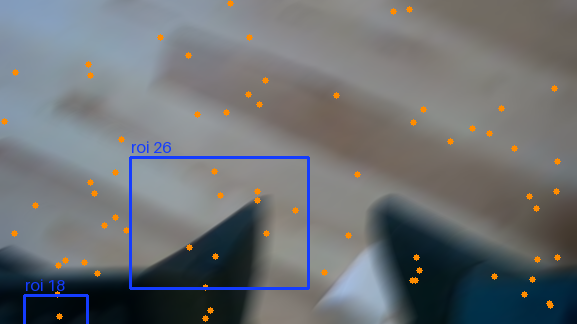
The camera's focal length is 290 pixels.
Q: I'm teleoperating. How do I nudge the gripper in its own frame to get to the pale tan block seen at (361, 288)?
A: 1.4 in right, 3.9 in down, 2.5 in forward
